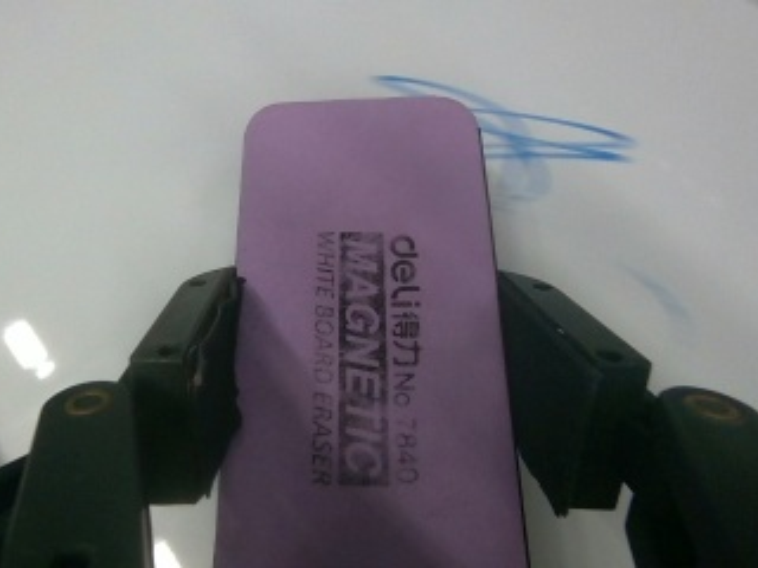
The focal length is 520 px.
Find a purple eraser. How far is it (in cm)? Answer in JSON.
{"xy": [370, 481], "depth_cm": 7.8}
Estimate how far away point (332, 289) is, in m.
0.09
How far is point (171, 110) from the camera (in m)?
0.15
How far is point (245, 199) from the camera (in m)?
0.10
